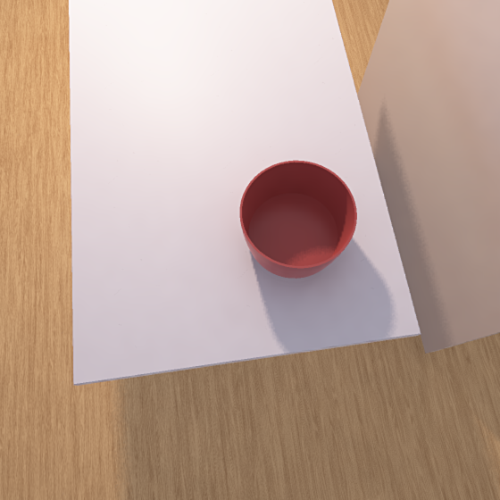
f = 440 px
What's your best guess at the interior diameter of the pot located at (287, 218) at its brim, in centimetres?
24.6 cm

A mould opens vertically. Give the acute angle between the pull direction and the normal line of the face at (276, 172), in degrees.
86°

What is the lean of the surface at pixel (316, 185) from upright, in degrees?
7°

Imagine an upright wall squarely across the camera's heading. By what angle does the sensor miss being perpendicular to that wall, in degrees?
19°

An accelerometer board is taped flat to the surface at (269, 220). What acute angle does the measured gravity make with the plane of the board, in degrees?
90°

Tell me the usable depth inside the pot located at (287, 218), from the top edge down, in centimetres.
12.9 cm

